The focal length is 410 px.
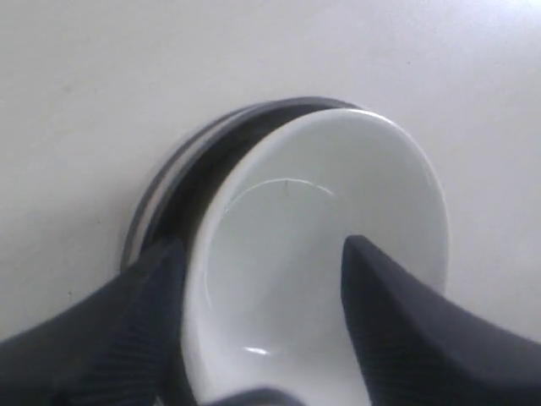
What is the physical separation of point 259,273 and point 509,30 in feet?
0.863

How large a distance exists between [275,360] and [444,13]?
0.248m

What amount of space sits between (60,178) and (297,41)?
0.146 meters

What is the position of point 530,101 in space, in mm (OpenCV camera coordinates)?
(202, -64, 325)

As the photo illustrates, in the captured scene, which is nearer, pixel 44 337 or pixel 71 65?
pixel 44 337

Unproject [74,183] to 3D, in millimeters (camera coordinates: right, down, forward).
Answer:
(-90, 0, 194)

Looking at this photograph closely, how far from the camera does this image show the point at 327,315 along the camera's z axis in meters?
0.237

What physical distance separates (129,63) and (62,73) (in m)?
0.030

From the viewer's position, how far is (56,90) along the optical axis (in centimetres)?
19.0

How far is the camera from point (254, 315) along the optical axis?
21.9 centimetres

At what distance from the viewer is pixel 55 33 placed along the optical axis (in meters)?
0.190

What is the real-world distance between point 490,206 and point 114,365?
12.11 inches

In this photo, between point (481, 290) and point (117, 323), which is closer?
point (117, 323)

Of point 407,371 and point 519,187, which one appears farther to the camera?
point 519,187

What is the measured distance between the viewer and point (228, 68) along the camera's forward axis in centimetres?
22.4

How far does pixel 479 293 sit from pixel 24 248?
292 mm

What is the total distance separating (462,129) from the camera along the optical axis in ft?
0.972

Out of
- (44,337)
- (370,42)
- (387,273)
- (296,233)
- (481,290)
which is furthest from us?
(481,290)

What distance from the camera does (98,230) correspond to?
0.652ft

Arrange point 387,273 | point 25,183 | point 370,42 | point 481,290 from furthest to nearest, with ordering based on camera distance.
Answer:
point 481,290, point 370,42, point 25,183, point 387,273

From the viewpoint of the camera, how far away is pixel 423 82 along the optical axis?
0.280 m

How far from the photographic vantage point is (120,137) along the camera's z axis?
7.95 inches

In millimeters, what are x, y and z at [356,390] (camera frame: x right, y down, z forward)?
(47, 110, 224)
